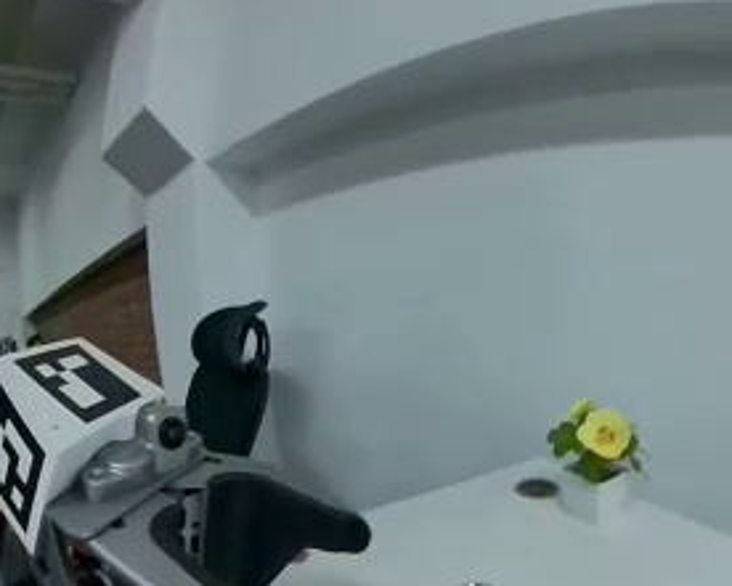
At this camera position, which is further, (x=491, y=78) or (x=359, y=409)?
(x=359, y=409)

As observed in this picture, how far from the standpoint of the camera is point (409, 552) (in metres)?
0.39

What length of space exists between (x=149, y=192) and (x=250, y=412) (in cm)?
102.1

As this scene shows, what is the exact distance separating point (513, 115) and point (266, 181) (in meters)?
0.74

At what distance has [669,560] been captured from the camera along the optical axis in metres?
0.27

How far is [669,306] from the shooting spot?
54.9 cm

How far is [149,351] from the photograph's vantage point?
2.01m

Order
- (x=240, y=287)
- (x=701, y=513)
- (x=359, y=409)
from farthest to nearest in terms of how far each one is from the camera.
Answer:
1. (x=240, y=287)
2. (x=359, y=409)
3. (x=701, y=513)

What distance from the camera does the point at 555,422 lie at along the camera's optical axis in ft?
2.21

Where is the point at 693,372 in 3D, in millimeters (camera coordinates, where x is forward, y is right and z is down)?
(513, 537, 104)

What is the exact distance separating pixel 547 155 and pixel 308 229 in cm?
63.6

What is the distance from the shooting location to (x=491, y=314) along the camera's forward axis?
2.534 ft

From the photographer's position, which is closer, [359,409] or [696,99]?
[696,99]

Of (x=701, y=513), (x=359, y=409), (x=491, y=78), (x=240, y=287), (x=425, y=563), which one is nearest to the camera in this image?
(x=425, y=563)

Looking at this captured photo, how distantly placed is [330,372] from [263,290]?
1.154 feet

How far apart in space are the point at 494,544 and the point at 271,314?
0.99 m

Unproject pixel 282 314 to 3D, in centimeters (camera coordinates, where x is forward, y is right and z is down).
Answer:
(121.2, -24.2, 5.7)

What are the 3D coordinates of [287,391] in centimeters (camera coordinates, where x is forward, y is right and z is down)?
(122.3, -24.4, 28.6)

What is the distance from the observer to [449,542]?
39.8cm

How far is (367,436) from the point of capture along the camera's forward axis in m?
1.01

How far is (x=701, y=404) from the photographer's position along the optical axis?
1.635 ft

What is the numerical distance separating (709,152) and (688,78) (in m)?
0.14

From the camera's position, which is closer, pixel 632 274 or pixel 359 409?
pixel 632 274
